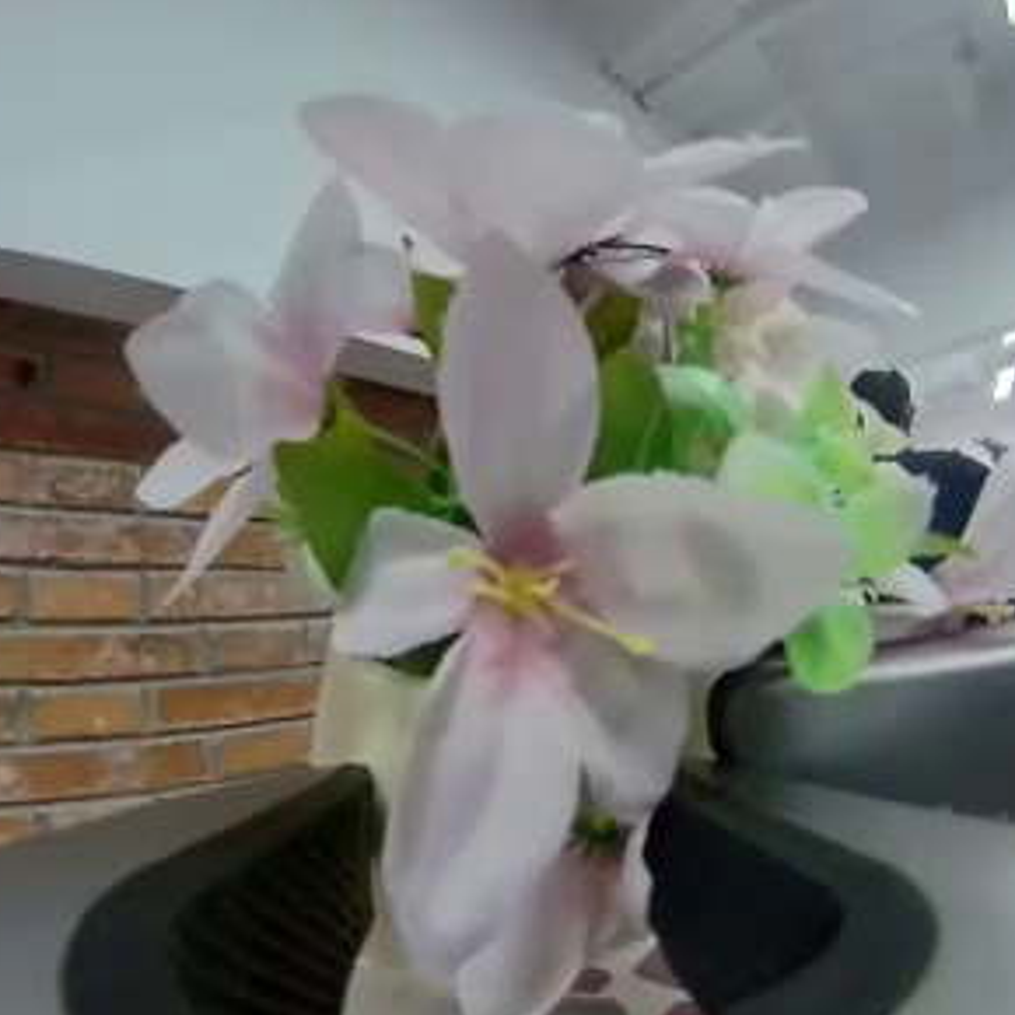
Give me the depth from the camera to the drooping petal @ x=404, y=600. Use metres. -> Approximately 0.086m
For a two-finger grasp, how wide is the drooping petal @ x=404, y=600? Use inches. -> Approximately 0.8in
